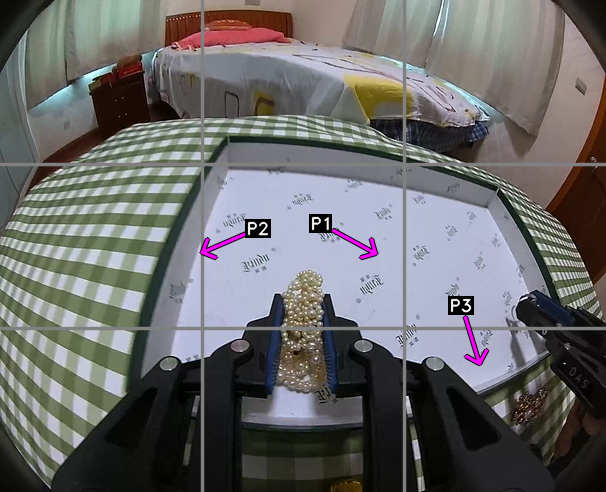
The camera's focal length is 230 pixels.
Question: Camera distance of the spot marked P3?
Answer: I'd estimate 4.5 in.

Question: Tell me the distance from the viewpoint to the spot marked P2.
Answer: The spot marked P2 sits about 5.8 in away.

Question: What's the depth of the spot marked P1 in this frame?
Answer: 6.5 in or so.

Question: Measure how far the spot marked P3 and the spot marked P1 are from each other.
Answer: I get 4.7 in.

